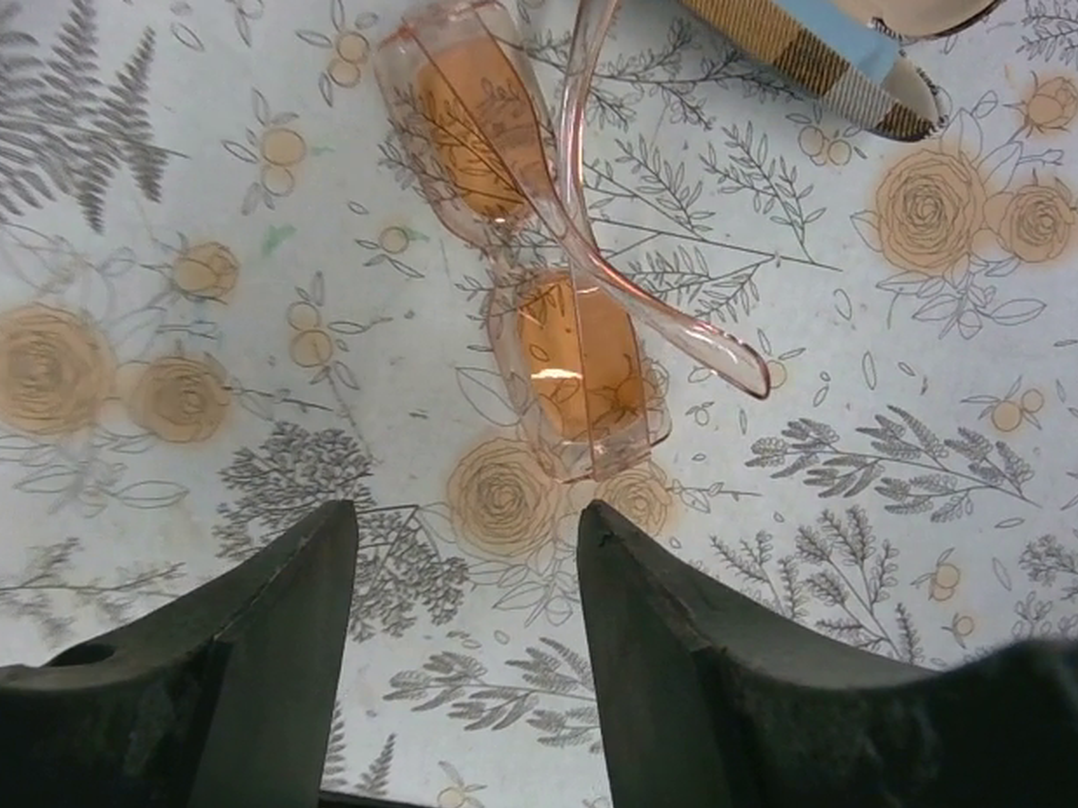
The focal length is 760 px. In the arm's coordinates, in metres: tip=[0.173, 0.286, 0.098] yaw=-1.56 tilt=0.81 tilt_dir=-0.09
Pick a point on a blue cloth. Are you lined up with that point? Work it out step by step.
Blue cloth: at (875, 53)
Going straight down, the gripper lands at: (440, 465)
Offset right in the image ≈ 0.132 m
Offset up in the image ≈ 0.125 m
Image right, in the arm's axes = (cos(yaw), sin(yaw)) = (cos(-1.56), sin(-1.56)) = (0.011, -1.000)
Image up, in the arm's axes = (-sin(yaw), cos(yaw)) = (1.000, 0.011)
Move = offset right * image right + offset up * image up = 0.132 * (0.011, -1.000) + 0.125 * (1.000, 0.011) = (0.126, -0.131) m
New position = tip + move = (0.173, 0.286) + (0.126, -0.131) = (0.299, 0.155) m
Distance to move = sqrt(0.126^2 + (-0.131)^2) = 0.182 m
Lined up (within 0.02 m)? 0.182 >= 0.02, so no
